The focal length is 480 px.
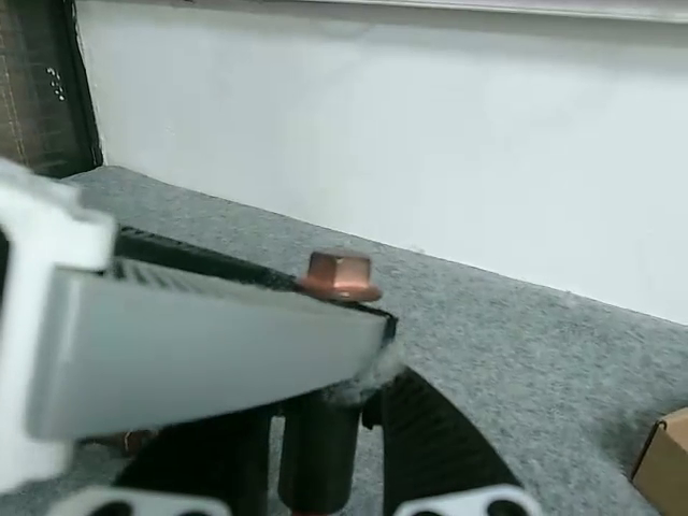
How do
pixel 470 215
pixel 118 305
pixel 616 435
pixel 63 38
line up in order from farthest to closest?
pixel 63 38, pixel 470 215, pixel 616 435, pixel 118 305

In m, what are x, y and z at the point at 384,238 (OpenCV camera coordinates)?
(0.034, -0.025, 0.599)

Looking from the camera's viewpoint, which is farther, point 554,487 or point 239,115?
point 239,115

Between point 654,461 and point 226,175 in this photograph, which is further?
point 226,175

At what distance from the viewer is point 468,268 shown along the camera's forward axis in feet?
1.873

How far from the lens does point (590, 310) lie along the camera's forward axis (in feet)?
1.607

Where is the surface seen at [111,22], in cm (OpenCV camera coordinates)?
(-34.5, -33.3, 68.3)

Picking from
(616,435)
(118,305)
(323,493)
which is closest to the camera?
(118,305)

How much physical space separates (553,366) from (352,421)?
13.44 inches

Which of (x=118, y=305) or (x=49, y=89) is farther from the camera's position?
(x=49, y=89)

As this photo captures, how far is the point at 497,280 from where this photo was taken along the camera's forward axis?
0.546 meters

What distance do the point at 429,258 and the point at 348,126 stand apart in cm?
18.5

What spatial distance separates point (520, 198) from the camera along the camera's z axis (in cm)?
49.7

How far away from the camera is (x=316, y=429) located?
4.44 inches

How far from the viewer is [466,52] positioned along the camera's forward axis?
0.470 metres

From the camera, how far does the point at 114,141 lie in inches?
30.64

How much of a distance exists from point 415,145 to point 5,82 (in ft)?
1.904

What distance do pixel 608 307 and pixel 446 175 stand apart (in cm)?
21.4

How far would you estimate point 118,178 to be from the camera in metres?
0.800

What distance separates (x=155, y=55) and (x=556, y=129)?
53.2 cm

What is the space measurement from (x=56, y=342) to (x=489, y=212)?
0.495m

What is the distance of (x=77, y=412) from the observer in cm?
6.7

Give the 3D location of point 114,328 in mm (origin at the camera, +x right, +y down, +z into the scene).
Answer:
(-34, 10, 67)
